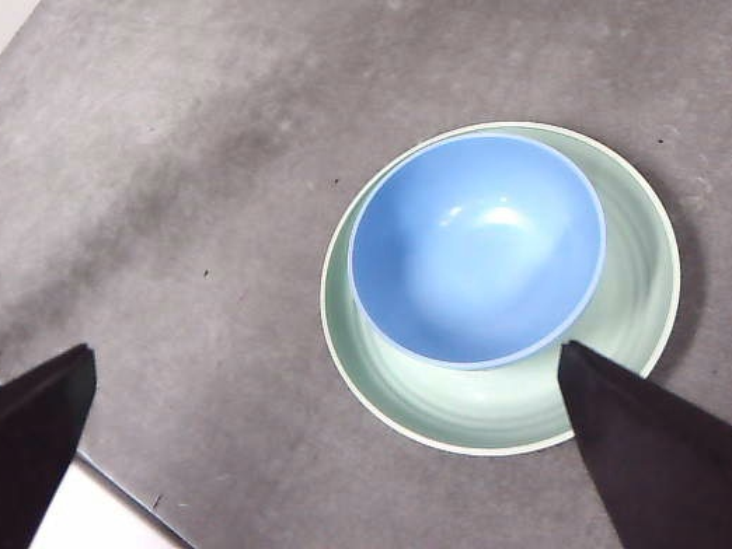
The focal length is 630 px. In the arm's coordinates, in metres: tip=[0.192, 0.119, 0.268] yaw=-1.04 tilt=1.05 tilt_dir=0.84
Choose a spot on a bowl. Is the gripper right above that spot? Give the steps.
Bowl: at (477, 248)
Going straight down, the gripper lands at: (566, 532)
Error right in the image ≈ -0.018 m
Error up in the image ≈ 0.155 m
Image right, in the arm's axes = (cos(yaw), sin(yaw)) = (cos(-1.04), sin(-1.04)) = (0.506, -0.862)
Image up, in the arm's axes = (-sin(yaw), cos(yaw)) = (0.862, 0.506)
Move = error right · image right + error up · image up = -0.018 · (0.506, -0.862) + 0.155 · (0.862, 0.506) = (0.125, 0.094) m
New position = tip + move = (0.192, 0.119) + (0.125, 0.094) = (0.317, 0.213) m
Length of the move = √(0.125² + 0.094²) = 0.156 m
Lined up (within 0.02 m)? 0.156 ≥ 0.02, so no
